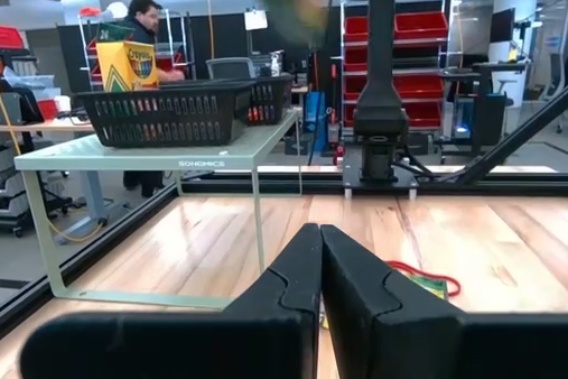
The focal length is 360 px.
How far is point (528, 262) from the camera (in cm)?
40.3
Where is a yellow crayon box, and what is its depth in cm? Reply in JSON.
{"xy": [126, 58], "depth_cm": 33.7}
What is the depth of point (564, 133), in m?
3.682
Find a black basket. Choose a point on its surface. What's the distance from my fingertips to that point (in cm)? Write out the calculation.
Where the fingertips would meet: at (321, 243), depth ≈ 11.0 cm
Black basket: at (191, 113), depth ≈ 32.9 cm
Ahead = object depth - fingertip depth = 32.9 - 11.0 = 21.9 cm
Right of the fingertips ≈ -9.8 cm
Down from the fingertips ≈ -7.9 cm
Total distance = √(ahead² + right² + down²) = √(21.9² + (-9.8)² + (-7.9)²) = 25.3 cm
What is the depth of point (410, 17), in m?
3.573
